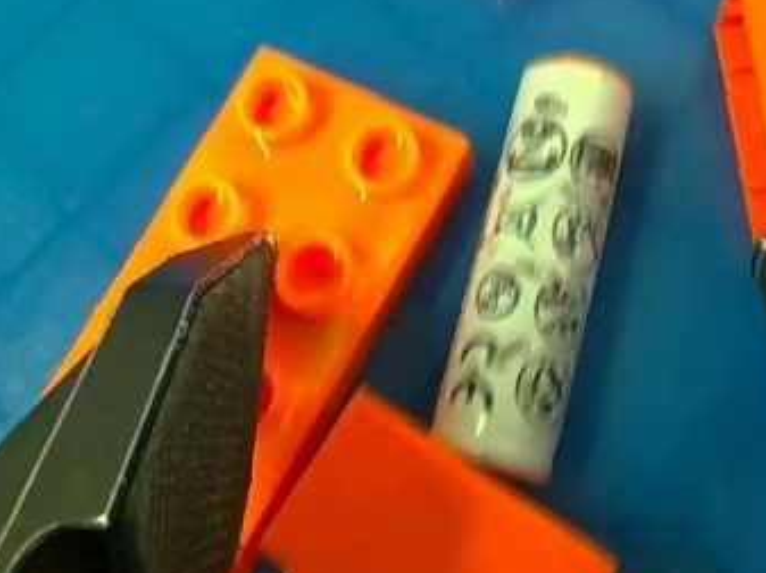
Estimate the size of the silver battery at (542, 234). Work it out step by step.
True span ≈ 4.8 cm
Edges: (487, 465), (584, 61)
Span in the image = √((584 - 487)² + (465 - 61)²) = 415 px
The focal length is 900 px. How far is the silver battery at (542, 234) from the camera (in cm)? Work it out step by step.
Depth = focal length · true span / span in the image = 900 · 4.8 / 415 = 10.4 cm
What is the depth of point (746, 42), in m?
0.110
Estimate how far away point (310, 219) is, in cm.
11.0
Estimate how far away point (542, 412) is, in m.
0.098
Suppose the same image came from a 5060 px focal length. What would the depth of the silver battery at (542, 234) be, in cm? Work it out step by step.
Depth = focal length · true span / span in the image = 5060 · 4.8 / 415 = 58.5 cm
